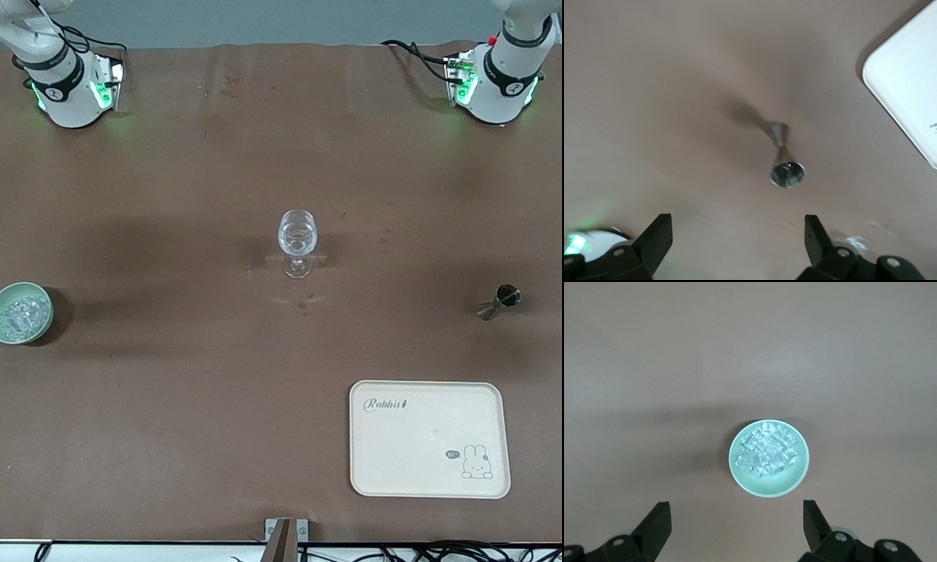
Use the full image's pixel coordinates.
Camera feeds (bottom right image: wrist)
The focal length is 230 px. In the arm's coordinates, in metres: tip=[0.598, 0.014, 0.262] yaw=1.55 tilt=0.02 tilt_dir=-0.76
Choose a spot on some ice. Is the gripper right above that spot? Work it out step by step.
Ice: pixel (769, 451)
Spot straight below the gripper: (746, 440)
Offset right in the image ≈ 0.040 m
Offset up in the image ≈ -0.021 m
Image right, in the arm's axes = (cos(yaw), sin(yaw)) = (cos(1.55), sin(1.55)) = (0.021, 1.000)
Image up, in the arm's axes = (-sin(yaw), cos(yaw)) = (-1.000, 0.021)
Move = offset right × image right + offset up × image up = 0.040 × (0.021, 1.000) + (-0.021) × (-1.000, 0.021) = (0.022, 0.040) m
New position = tip + move = (0.598, 0.014) + (0.022, 0.040) = (0.620, 0.054) m
Length of the move = √(0.022² + 0.040²) = 0.046 m
Lined up (within 0.02 m)? 0.046 ≥ 0.02, so no
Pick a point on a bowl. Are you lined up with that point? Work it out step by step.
Bowl: pixel (781, 486)
Spot straight below the gripper: (746, 440)
Offset right in the image ≈ 0.060 m
Offset up in the image ≈ -0.082 m
Image right, in the arm's axes = (cos(yaw), sin(yaw)) = (cos(1.55), sin(1.55)) = (0.021, 1.000)
Image up, in the arm's axes = (-sin(yaw), cos(yaw)) = (-1.000, 0.021)
Move = offset right × image right + offset up × image up = 0.060 × (0.021, 1.000) + (-0.082) × (-1.000, 0.021) = (0.083, 0.058) m
New position = tip + move = (0.598, 0.014) + (0.083, 0.058) = (0.681, 0.072) m
Length of the move = √(0.083² + 0.058²) = 0.101 m
Lined up (within 0.02 m)? 0.101 ≥ 0.02, so no
